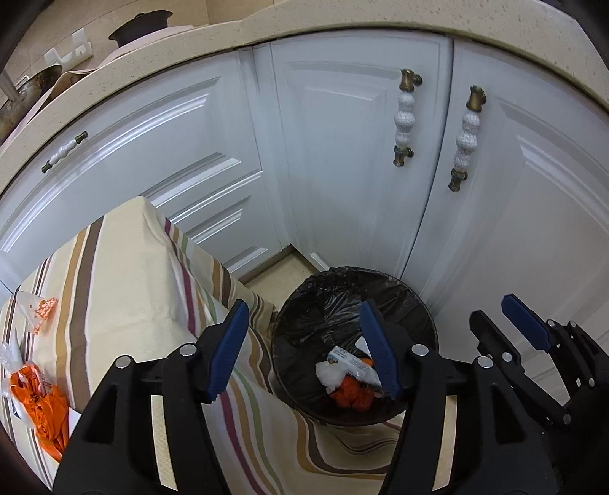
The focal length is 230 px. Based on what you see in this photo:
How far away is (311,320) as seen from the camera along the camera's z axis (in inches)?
16.59

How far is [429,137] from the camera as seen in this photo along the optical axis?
21.9cm

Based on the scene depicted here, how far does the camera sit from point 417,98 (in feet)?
0.653

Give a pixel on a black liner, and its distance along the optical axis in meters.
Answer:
(327, 301), 0.444 meters

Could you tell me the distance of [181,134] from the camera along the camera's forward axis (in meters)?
0.384

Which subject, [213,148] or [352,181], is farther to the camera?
[213,148]

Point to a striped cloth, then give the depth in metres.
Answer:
(126, 282), 0.159 metres

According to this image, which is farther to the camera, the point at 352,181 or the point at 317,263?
the point at 317,263

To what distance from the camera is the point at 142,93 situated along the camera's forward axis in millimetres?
276

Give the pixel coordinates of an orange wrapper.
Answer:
(34, 404)

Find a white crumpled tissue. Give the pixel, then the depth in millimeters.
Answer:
(329, 375), 350 millimeters

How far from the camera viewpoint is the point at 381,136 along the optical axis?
0.907 ft

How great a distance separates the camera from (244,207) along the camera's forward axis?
0.603 meters

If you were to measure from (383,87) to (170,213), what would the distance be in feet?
1.590

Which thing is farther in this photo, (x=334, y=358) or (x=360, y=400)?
(x=334, y=358)

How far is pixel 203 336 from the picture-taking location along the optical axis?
0.278 feet

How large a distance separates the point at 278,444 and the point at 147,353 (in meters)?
0.151

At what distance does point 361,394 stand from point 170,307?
33.1 centimetres

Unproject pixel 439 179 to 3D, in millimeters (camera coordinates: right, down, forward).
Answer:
(163, -80, 244)

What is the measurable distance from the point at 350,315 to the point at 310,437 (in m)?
0.243

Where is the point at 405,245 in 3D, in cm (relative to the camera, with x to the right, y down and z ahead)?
(16.2, -0.1, 35.8)
